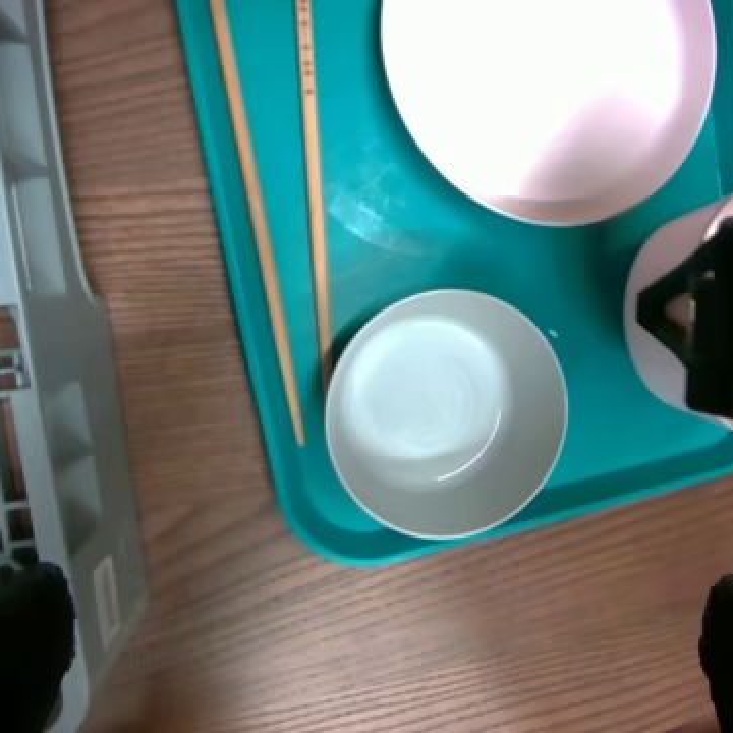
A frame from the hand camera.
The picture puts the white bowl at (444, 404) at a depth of 36.0 centimeters.
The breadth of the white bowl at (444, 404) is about 12.0 centimeters.
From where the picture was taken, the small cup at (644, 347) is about 30.5 centimeters away.
